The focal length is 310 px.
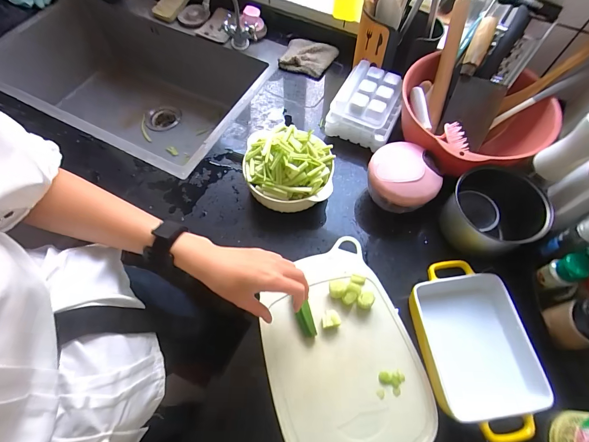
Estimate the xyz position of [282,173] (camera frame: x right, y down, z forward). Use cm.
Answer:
(-2.0, -7.8, 52.0)

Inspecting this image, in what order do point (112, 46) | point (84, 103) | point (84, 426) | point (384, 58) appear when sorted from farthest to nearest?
1. point (84, 103)
2. point (112, 46)
3. point (384, 58)
4. point (84, 426)

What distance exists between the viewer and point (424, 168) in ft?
1.675

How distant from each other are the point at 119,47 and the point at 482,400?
4.186ft

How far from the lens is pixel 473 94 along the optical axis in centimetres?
58.0

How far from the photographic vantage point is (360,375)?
454mm

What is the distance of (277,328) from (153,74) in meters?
0.942

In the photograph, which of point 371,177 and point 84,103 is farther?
point 84,103

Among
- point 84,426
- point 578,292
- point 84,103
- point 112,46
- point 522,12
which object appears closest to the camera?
point 84,426

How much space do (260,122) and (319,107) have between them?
13.7 cm

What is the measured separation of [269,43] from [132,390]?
0.805 m

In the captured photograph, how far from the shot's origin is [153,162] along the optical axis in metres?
0.639

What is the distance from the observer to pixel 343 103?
0.603 metres

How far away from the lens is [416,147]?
53.7cm

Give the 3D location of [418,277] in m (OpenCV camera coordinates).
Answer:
(0.204, 0.093, 0.513)

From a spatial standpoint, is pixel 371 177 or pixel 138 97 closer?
pixel 371 177

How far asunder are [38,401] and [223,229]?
365 mm

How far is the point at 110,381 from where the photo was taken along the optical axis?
0.295 m

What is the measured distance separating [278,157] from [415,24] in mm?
459

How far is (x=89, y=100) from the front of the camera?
1145 millimetres

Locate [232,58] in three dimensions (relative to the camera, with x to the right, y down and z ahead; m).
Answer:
(-0.163, -0.426, 0.820)

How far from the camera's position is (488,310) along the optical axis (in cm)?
47.0

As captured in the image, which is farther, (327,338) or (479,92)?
(479,92)
